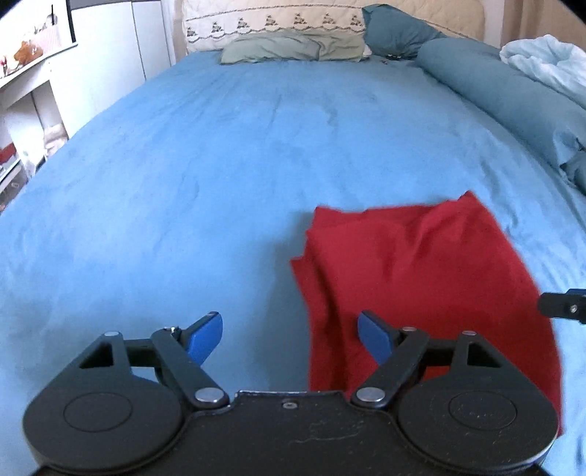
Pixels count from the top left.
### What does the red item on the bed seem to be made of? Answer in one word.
Fabric

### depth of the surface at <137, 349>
8.4 centimetres

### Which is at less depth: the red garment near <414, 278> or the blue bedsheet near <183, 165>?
the red garment

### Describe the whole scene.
A folded red cloth item lies on a bed with a blue cover, with black gripper parts showing along the bottom and right edge. Pillows or cushions sit at the far end of the bed, and bundled blue fabric lies along the right side. White furniture with shelves stands to the left.

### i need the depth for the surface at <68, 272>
23.4 centimetres

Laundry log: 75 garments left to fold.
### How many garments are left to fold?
75 garments

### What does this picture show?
It shows a folded red cloth item on a blue-covered bed, seen from just behind a black gripper.

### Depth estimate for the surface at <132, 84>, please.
97.8 centimetres

